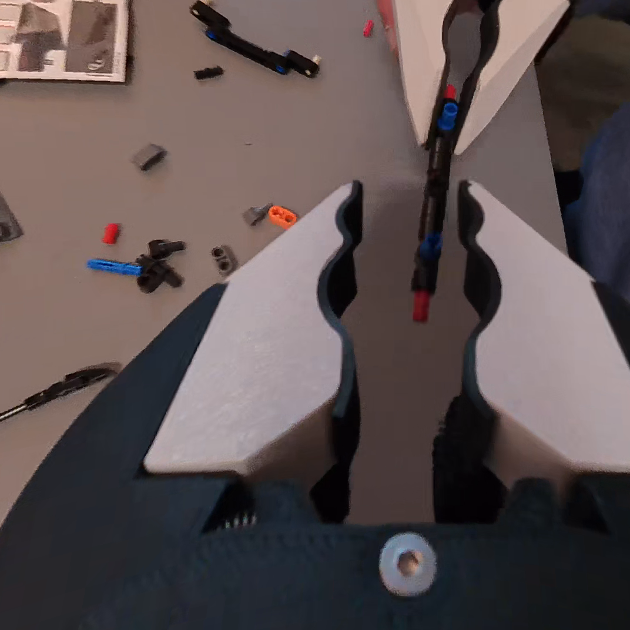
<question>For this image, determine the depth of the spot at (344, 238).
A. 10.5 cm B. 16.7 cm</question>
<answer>A</answer>
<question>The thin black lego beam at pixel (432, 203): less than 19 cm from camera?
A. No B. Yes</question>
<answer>B</answer>
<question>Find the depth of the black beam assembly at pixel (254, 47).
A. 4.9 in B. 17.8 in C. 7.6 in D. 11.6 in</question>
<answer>D</answer>
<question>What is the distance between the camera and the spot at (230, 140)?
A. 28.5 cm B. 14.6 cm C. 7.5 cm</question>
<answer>A</answer>
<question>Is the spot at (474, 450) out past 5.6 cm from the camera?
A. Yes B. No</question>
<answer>A</answer>
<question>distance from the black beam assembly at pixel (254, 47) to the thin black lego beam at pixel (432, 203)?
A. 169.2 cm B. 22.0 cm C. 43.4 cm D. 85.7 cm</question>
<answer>B</answer>
